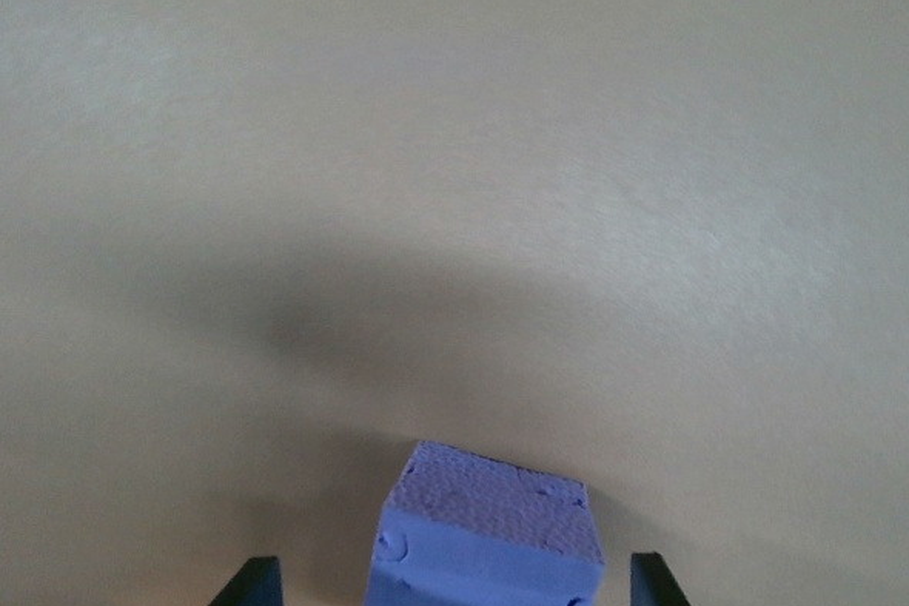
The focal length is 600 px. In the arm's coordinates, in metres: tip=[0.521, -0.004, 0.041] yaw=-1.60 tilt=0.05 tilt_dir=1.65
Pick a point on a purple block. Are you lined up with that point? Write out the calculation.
Purple block: at (487, 557)
Spot straight below the gripper: (457, 562)
Offset right in the image ≈ 0.009 m
Offset up in the image ≈ 0.008 m
Image right, in the arm's axes = (cos(yaw), sin(yaw)) = (cos(-1.60), sin(-1.60)) = (-0.029, -1.000)
Image up, in the arm's axes = (-sin(yaw), cos(yaw)) = (1.000, -0.029)
Move = offset right × image right + offset up × image up = 0.009 × (-0.029, -1.000) + 0.008 × (1.000, -0.029) = (0.008, -0.009) m
New position = tip + move = (0.521, -0.004) + (0.008, -0.009) = (0.529, -0.013) m
Distance to move = √(0.008² + (-0.009)²) = 0.012 m
Lined up (within 0.02 m)? 0.012 < 0.02, so yes
